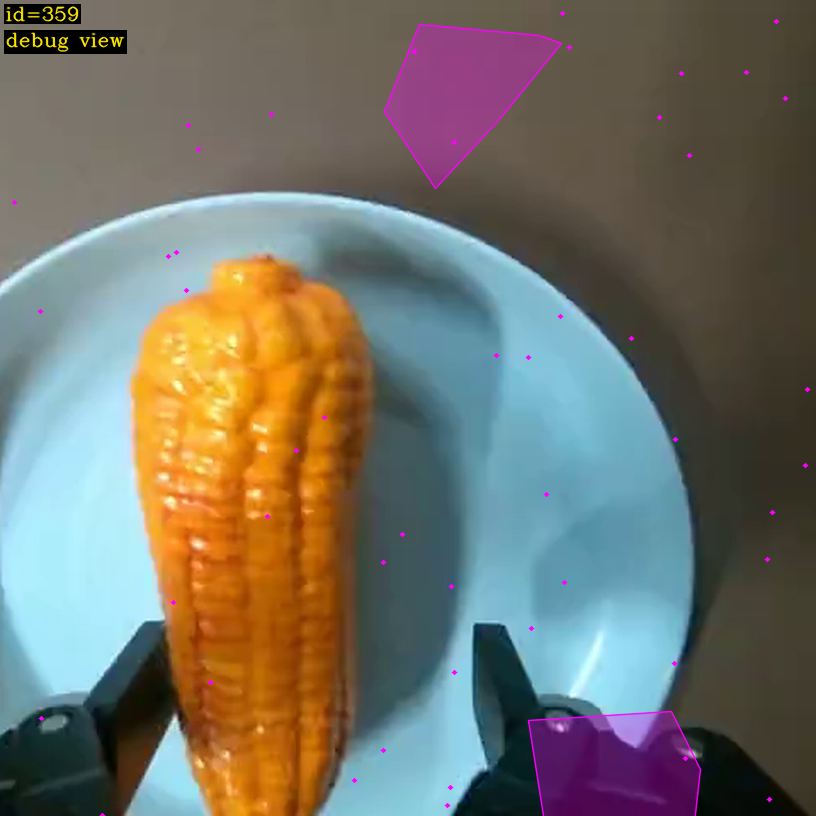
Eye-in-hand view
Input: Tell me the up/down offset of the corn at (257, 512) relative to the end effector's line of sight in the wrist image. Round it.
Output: 4 cm up
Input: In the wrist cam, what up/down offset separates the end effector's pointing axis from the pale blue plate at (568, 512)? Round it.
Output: 3 cm up
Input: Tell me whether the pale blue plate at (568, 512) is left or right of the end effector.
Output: Right
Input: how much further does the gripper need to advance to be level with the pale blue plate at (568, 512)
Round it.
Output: 1 cm
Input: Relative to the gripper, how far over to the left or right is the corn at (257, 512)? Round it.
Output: 1 cm left
